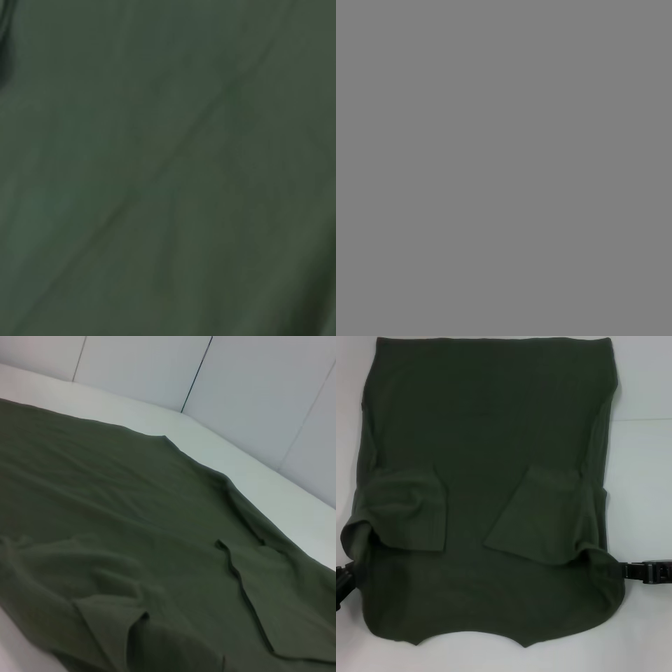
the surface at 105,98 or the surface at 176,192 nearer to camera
the surface at 176,192
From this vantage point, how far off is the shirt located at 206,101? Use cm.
33.9 centimetres
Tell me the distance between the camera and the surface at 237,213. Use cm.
30.3 centimetres
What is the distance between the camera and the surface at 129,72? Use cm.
37.5 centimetres
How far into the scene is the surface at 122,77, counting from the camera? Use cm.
37.6 centimetres
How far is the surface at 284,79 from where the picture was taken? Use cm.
32.1 centimetres
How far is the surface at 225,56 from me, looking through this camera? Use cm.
34.6 centimetres
